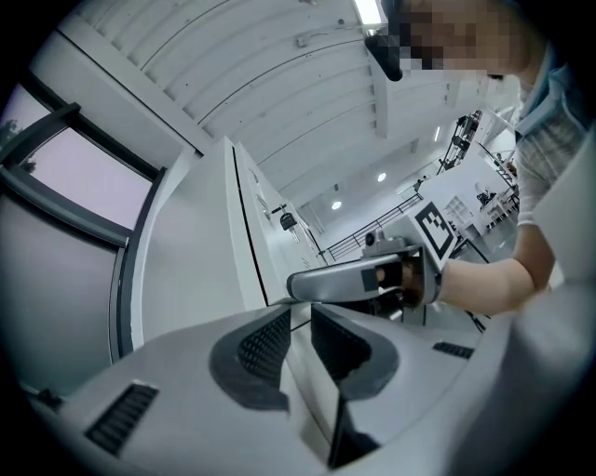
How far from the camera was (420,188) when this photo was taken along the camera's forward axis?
521.9 cm

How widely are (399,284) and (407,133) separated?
246.7cm

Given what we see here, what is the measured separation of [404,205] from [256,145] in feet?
23.177

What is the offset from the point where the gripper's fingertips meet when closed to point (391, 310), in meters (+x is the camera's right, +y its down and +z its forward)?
(0.089, 0.023, 0.013)

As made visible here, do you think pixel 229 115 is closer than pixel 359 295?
No

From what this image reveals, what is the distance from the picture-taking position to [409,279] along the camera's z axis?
0.370ft

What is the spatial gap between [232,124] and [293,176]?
0.942 metres

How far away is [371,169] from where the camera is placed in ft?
16.328

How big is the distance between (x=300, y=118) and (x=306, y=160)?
1.681 feet

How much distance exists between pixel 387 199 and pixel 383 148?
5.468 metres

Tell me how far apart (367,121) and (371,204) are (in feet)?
18.093

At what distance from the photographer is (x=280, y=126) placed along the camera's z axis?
1.167 meters

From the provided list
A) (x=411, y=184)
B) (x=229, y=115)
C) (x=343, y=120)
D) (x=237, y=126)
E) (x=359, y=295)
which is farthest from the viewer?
(x=411, y=184)

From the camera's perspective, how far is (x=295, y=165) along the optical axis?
5.266 ft

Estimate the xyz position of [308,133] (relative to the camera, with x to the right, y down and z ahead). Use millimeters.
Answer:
(105, -1148, 1314)

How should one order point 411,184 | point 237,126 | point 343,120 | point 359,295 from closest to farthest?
point 359,295 < point 237,126 < point 343,120 < point 411,184

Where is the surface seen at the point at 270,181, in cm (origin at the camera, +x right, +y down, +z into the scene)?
(-35.9, -72.3, 168.2)

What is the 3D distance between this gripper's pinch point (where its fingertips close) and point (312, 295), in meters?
0.008

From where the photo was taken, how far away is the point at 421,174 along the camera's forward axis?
5.242 metres

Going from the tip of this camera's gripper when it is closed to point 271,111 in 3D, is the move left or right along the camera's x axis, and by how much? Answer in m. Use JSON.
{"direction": "left", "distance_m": 0.260}

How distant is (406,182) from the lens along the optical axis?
5700 mm

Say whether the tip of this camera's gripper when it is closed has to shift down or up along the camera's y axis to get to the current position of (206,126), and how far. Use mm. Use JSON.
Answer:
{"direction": "up", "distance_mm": 1032}

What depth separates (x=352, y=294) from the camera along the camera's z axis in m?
0.108

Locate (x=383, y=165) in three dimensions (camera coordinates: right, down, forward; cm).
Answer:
(349.7, -304.1, 495.1)

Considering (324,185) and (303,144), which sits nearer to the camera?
(303,144)

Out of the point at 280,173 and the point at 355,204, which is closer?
the point at 280,173

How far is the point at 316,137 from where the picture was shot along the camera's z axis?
4.510 ft
